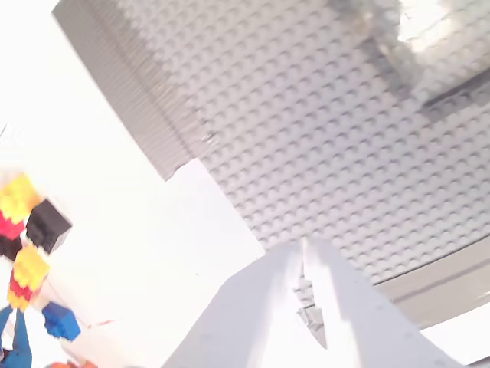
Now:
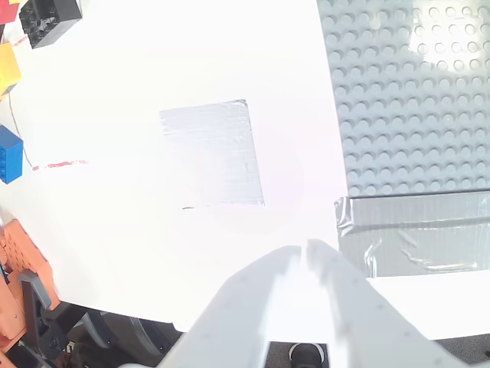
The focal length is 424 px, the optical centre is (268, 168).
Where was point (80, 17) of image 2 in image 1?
[71, 224]
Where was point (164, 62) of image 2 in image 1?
[141, 247]
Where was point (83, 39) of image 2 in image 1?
[81, 239]
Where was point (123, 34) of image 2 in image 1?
[106, 232]
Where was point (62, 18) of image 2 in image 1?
[59, 233]
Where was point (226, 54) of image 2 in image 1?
[176, 235]
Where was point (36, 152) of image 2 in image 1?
[85, 316]
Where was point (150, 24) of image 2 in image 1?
[120, 224]
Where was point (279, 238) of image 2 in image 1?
[267, 340]
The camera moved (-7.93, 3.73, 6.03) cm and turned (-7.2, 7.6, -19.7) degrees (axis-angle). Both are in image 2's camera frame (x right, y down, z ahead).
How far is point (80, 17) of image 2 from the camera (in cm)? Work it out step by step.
Same point in image 1: (71, 224)
Lens distortion: too large to triangulate
Depth by eye ≈ 20.7 cm
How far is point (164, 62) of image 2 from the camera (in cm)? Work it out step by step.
Same point in image 1: (141, 247)
Lens distortion: too large to triangulate
Depth by eye ≈ 20.7 cm
